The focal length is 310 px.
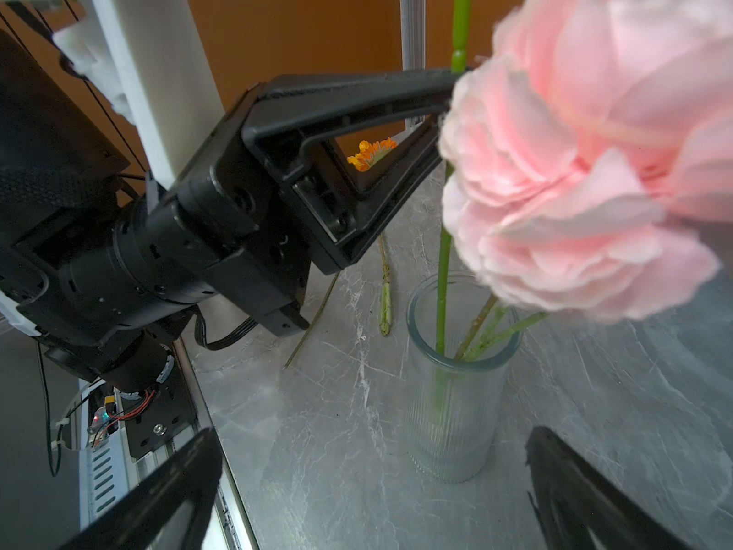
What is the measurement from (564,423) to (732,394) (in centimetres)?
17.5

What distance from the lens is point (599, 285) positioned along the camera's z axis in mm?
57

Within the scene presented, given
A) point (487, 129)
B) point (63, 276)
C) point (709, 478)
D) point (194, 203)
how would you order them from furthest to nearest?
point (709, 478), point (63, 276), point (194, 203), point (487, 129)

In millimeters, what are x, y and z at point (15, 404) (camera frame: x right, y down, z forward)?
(-466, 161, 427)

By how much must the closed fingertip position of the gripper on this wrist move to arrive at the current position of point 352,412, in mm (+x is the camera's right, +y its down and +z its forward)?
(-16, 98, 261)

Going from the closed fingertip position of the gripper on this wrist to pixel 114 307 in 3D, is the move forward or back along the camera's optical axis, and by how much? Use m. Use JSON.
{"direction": "forward", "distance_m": 0.061}

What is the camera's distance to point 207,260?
0.100 meters

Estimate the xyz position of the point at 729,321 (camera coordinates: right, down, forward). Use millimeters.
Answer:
(435, 52, 361)

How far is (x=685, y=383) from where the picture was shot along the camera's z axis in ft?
1.069

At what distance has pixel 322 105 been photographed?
0.100 m

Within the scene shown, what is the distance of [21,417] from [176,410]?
0.713 feet

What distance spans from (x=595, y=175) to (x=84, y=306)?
0.211 metres

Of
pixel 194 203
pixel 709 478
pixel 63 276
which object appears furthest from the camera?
pixel 709 478

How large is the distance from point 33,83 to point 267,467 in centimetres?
33.6

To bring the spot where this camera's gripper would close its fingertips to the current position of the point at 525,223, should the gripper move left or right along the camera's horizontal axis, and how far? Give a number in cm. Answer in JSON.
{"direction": "right", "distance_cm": 2.9}

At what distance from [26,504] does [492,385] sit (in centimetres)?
49.7

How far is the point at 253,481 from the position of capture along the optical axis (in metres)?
0.328

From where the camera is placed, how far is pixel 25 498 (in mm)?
351

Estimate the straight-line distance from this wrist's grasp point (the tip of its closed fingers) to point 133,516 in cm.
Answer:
5.7

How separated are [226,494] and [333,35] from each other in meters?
0.755

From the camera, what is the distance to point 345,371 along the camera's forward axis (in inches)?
15.41

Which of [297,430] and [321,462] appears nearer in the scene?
[321,462]

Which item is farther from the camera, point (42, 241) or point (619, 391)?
point (619, 391)

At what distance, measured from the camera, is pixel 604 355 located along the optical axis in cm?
35.7

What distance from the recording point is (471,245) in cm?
7.0

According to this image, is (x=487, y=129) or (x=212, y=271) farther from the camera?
(x=212, y=271)

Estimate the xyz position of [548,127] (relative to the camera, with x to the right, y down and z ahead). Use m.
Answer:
(0.033, -0.025, 0.054)
